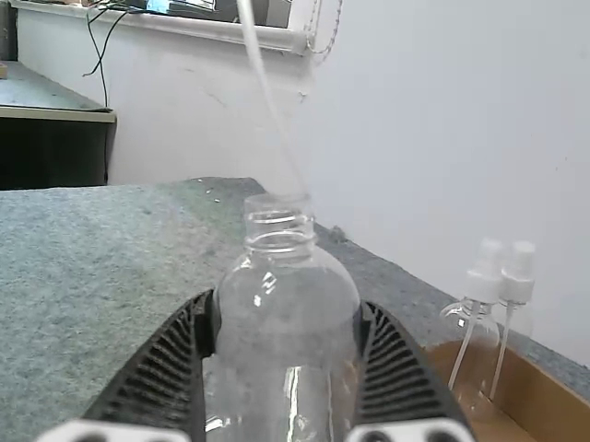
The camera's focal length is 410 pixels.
I'd like the distance from the camera to the bottle at x=281, y=305.
Answer:
Roughly 11.3 cm from the viewpoint.
Is it point x=536, y=25 or the thin tube at x=268, y=102 that's closer to the camera?
Answer:
Point x=536, y=25, by the look of it.
I want the one farther from the camera, point x=58, y=97 or point x=61, y=378.
Answer:
I'd go with point x=58, y=97.
